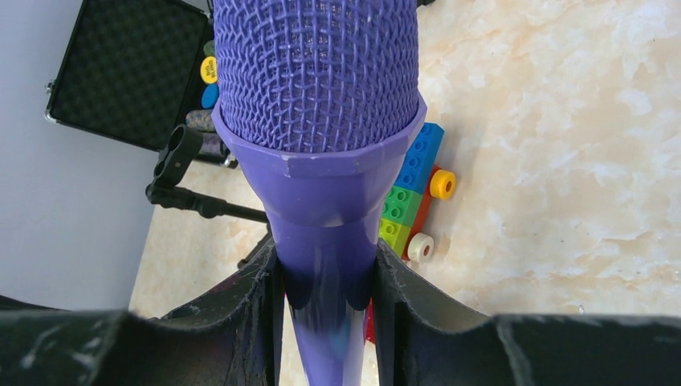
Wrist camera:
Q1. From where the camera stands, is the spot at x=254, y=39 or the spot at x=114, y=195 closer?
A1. spot at x=254, y=39

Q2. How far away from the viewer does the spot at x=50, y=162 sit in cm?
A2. 66.9

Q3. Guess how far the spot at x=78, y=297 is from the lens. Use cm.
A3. 72.0

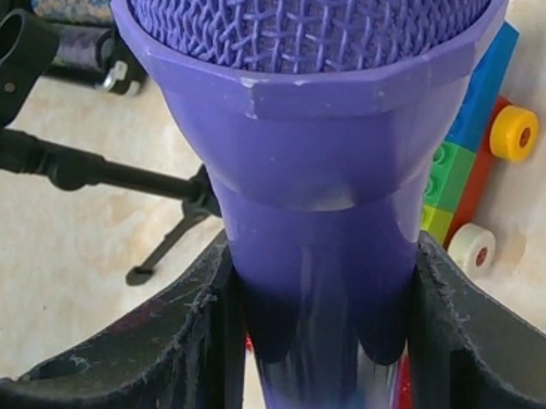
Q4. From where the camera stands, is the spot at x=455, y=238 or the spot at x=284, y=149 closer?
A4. spot at x=284, y=149

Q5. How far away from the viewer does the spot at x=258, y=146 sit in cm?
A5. 8.0

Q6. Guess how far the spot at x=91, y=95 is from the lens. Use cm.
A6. 63.4

